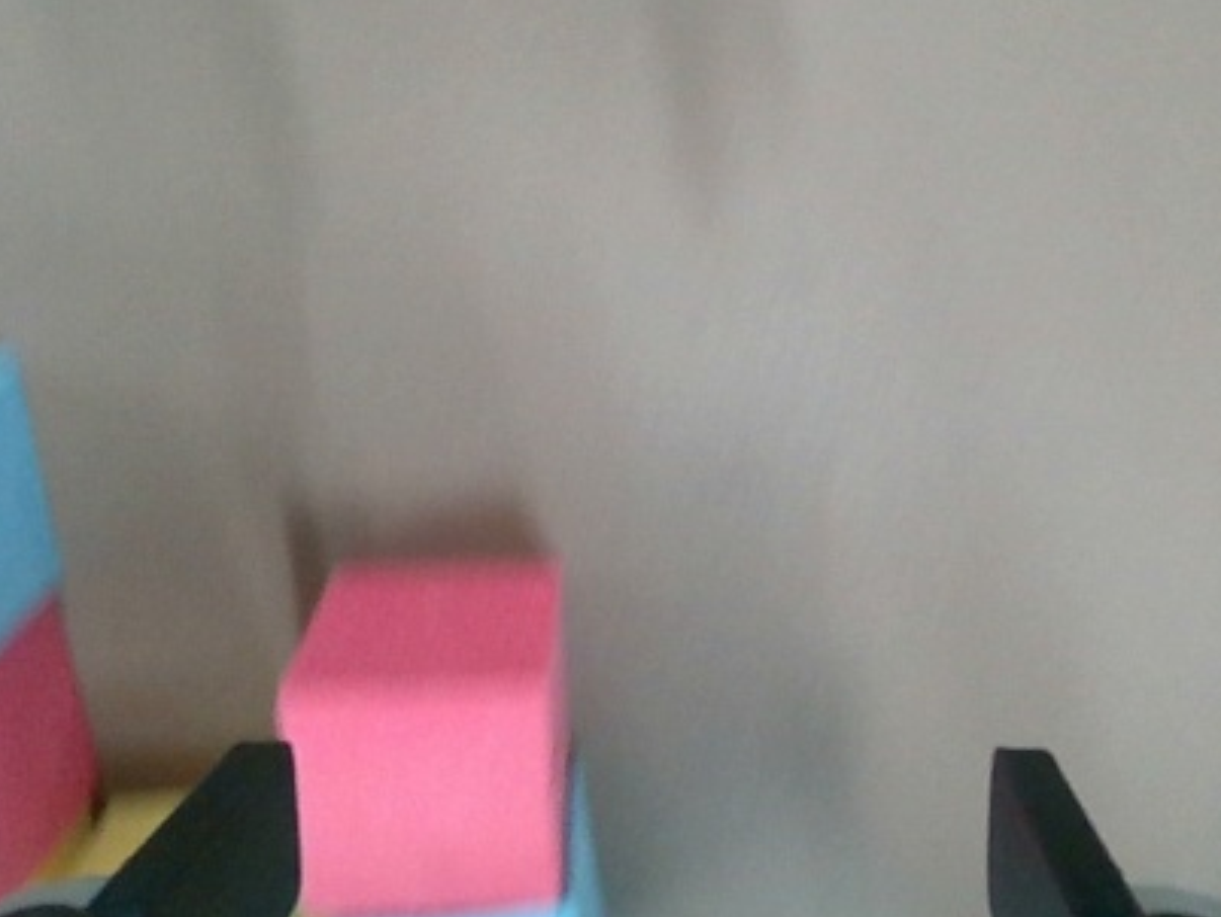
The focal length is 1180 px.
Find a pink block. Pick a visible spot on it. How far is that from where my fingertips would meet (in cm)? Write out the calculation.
Where the fingertips would meet: pixel (643, 816), depth ≈ 16.4 cm
Pink block: pixel (420, 709), depth ≈ 24.1 cm
Ahead = object depth − fingertip depth = 24.1 − 16.4 = 7.7 cm
Right of the fingertips ≈ -5.1 cm
Down from the fingertips ≈ 0.7 cm
Straight-line distance = √(ahead² + right² + down²) = √(7.7² + (-5.1)² + 0.7²) = 9.3 cm
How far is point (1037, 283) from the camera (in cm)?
30.0
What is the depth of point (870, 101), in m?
0.283
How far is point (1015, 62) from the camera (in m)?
0.283
